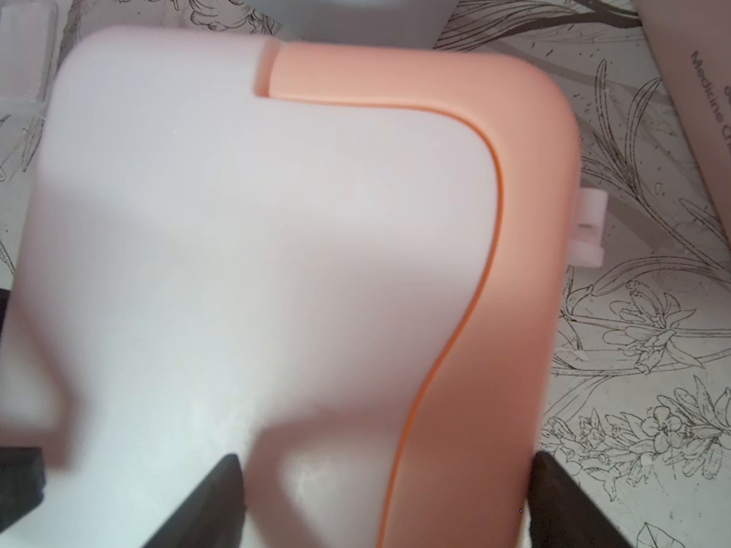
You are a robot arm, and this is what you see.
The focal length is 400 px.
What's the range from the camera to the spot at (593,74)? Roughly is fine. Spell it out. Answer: twenty-two centimetres
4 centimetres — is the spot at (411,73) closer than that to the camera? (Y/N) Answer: N
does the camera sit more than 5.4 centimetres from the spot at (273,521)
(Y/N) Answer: Y
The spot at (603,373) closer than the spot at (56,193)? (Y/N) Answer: N
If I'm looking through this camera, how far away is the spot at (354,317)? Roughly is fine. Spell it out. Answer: ten centimetres
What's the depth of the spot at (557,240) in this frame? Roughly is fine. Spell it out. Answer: nine centimetres
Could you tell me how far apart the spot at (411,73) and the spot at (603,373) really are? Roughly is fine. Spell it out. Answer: twenty centimetres
